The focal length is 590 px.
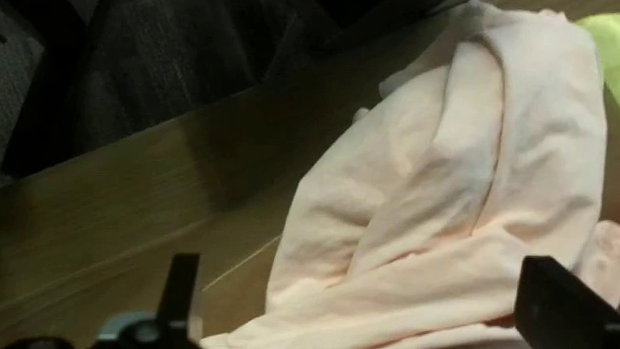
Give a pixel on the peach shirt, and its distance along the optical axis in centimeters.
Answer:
[449,213], 34.6 centimeters

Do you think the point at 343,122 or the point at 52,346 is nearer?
the point at 52,346

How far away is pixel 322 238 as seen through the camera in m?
0.355

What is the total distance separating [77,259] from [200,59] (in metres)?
0.799

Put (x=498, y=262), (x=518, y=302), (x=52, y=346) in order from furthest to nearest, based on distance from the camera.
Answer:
(x=498, y=262) > (x=518, y=302) > (x=52, y=346)

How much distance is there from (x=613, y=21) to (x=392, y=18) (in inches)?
9.21

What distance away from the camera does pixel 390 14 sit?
2.324ft

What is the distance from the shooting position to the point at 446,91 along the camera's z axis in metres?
0.370

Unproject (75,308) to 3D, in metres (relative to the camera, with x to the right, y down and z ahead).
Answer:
(-0.240, 0.137, 0.580)

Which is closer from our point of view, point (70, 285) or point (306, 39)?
point (70, 285)

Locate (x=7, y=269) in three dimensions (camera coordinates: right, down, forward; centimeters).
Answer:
(-30.4, 9.5, 56.4)

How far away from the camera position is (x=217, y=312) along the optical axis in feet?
1.148

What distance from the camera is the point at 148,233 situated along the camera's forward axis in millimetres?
595

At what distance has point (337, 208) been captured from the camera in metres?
0.355

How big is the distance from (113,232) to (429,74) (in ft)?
1.194

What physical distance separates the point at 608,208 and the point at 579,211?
0.259ft

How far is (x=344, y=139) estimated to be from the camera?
1.227ft

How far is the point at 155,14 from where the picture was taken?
1.276 m
